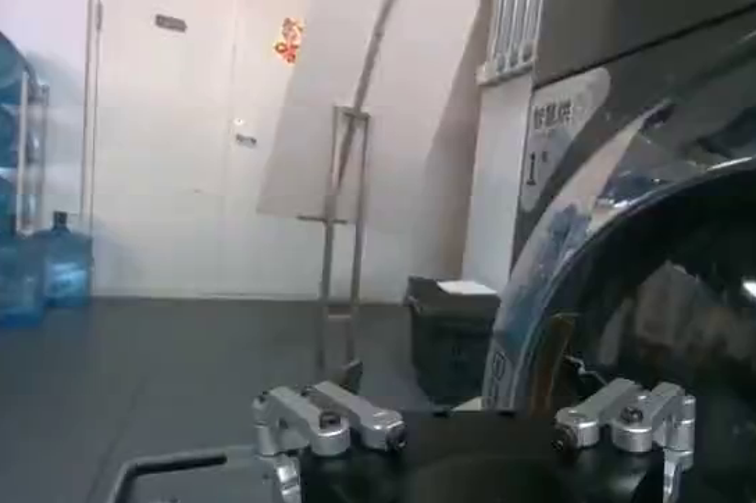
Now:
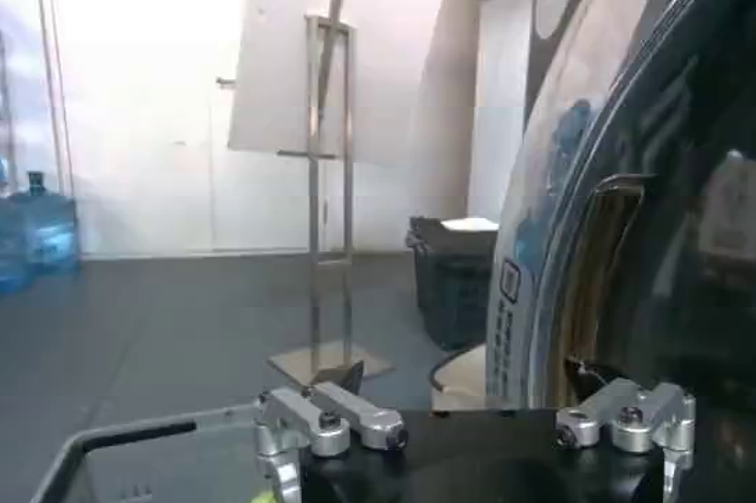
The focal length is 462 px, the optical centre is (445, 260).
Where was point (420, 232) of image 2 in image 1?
[417, 292]
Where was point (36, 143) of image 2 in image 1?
[65, 185]
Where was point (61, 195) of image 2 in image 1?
[81, 234]
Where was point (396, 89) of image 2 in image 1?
[406, 166]
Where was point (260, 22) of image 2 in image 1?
[296, 111]
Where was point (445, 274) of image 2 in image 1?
[438, 333]
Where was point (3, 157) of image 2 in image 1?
[32, 196]
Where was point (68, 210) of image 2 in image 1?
[86, 248]
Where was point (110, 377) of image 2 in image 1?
[124, 412]
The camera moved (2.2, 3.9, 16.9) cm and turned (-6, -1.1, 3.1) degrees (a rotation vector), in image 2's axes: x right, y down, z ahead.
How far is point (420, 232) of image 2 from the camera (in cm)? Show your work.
In image 1: (417, 292)
Lens distortion: small
Without the rotation = (417, 292) rotated by (6, 1.1, -3.1) degrees = (426, 245)
Disparity in y = 245 - 232 = 13 px
Pixels from centre = 245 - 260 = -15 px
Depth = (focal length * move down - pixels from centre * move ahead) / disparity = (462 * 3.9 - (-15) * 16.9) / 13 = (1801.8 - (-253.5)) / 13 = 2055.3 / 13 = 158.1 cm
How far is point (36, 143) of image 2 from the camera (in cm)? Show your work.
In image 1: (65, 185)
Lens distortion: small
Without the rotation = (65, 185) rotated by (6, 1.1, -3.1) degrees = (67, 157)
Disparity in x = 67 - 36 = 31 px
Pixels from centre = 67 - 445 = -378 px
Depth = (focal length * move right - pixels from centre * move ahead) / disparity = (462 * 2.2 - (-378) * 16.9) / 31 = (1016.4 - (-6388.2)) / 31 = 7404.6 / 31 = 238.9 cm
